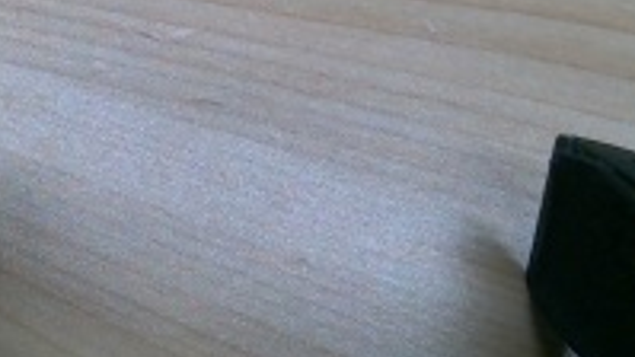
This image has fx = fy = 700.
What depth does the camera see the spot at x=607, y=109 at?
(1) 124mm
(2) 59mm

1

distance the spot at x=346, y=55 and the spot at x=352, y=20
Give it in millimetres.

7mm.

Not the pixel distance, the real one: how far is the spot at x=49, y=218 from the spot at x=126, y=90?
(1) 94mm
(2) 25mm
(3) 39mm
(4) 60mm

2

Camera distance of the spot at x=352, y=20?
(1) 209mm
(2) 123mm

2

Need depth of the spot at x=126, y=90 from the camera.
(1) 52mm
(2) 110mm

2

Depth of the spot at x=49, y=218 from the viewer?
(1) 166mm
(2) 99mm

2

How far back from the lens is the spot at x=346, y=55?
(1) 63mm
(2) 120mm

2

